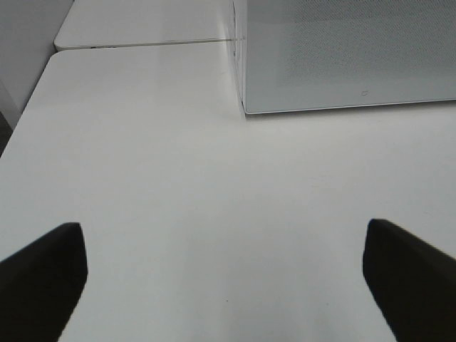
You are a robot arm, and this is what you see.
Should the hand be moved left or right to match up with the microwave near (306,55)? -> Right
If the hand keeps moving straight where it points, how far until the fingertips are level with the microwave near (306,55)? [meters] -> 0.355 meters
